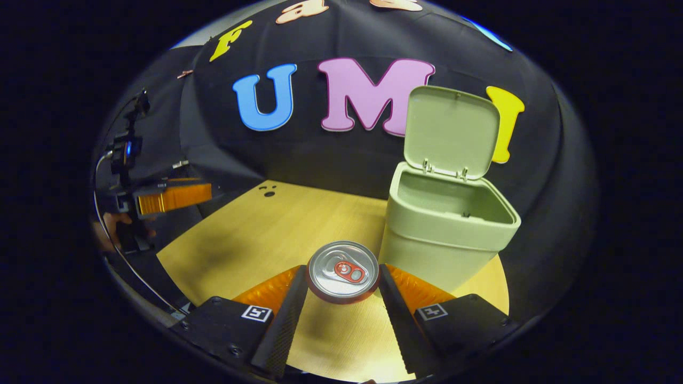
1. I'm trying to figure out if the pale green plastic desktop bin at column 443, row 234 or the spot at column 235, row 256 is closer to the camera. Which?
pale green plastic desktop bin at column 443, row 234
2. Can you see whether the spot at column 233, row 172 or the red aluminium pop can at column 343, row 272 is farther from the camera?
spot at column 233, row 172
3. Tell me which of the spot at column 384, row 162 and the spot at column 347, row 112 is more distant from the lens.
spot at column 384, row 162
4. Checking: how far is the spot at column 368, row 194 from my camera right now in centimetres? Digits only.
67.6
5. Am I right that the spot at column 291, row 226 is closer to the camera than the spot at column 395, row 178, or not? Write 1 for yes and 0 for no.
0
6. how far is it the pale green plastic desktop bin at column 443, row 234 to the red aluminium pop can at column 343, row 272
Use centimetres. Digits only.
12.6
